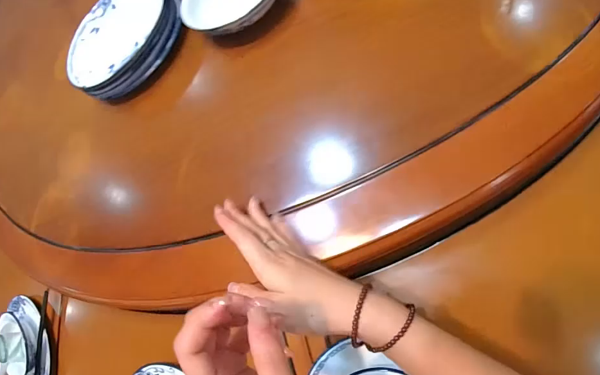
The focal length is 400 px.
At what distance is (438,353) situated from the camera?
0.23 m

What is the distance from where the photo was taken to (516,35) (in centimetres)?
33.0

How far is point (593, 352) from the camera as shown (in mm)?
290

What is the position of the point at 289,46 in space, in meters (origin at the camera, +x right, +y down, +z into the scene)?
(-0.016, -0.152, 0.409)

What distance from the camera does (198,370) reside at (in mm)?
181

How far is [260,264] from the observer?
0.28 m

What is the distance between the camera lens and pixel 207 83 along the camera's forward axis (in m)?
0.44

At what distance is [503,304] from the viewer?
1.119 ft

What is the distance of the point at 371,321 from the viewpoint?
25.3 cm

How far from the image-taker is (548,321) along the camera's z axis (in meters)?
0.32
